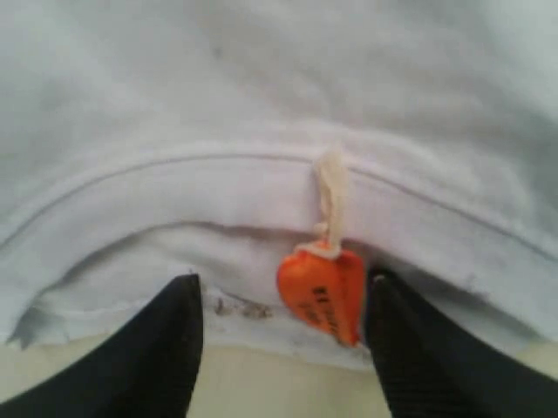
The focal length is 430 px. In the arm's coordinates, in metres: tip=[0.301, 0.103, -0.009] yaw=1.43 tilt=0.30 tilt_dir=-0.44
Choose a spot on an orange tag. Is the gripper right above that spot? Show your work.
Orange tag: at (323, 292)
Where the gripper would land: (285, 281)
Error right in the picture ≈ 0.010 m
Error up in the picture ≈ 0.007 m (measured in the arm's xy plane; from this camera angle, the point appears below the landing spot)
Picture right, in the arm's axes = (cos(yaw), sin(yaw)) = (cos(1.43), sin(1.43)) = (0.140, 0.990)
Picture up, in the arm's axes = (-sin(yaw), cos(yaw)) = (-0.990, 0.140)
Move = error right · picture right + error up · picture up = 0.010 · (0.140, 0.990) + 0.007 · (-0.990, 0.140) = (-0.006, 0.011) m
Target = tip + move = (0.301, 0.103) + (-0.006, 0.011) = (0.295, 0.114) m
Length of the move = √((-0.006)² + 0.011²) = 0.013 m
Lined up (within 0.02 m)? 0.013 < 0.02, so yes
